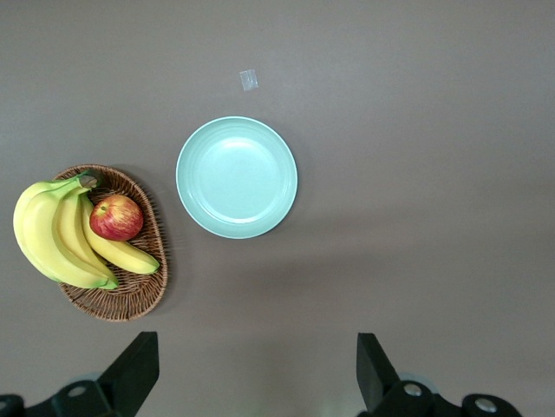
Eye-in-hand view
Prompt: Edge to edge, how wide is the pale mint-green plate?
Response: I'd put it at 19.7 cm.

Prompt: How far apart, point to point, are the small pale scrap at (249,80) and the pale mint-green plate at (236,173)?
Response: Estimated: 14.9 cm.

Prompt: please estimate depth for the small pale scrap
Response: 53.5 cm.

